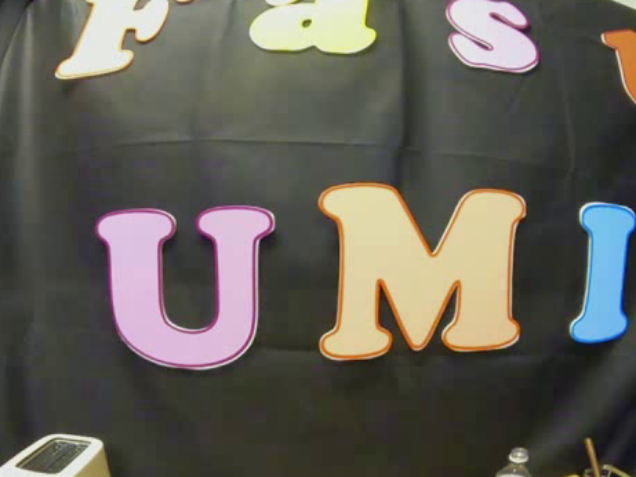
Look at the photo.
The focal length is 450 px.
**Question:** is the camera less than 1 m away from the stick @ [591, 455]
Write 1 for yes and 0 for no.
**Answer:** 1

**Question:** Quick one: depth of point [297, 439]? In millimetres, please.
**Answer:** 667 mm from the camera.

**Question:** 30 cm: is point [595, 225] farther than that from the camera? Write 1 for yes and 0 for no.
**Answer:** 1

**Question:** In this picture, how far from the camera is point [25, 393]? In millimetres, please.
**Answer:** That's 663 mm.

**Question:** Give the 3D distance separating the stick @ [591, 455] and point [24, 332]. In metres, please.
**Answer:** Straight line: 1.097 m.

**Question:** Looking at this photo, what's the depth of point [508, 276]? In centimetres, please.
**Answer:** I'd estimate 71.0 cm.

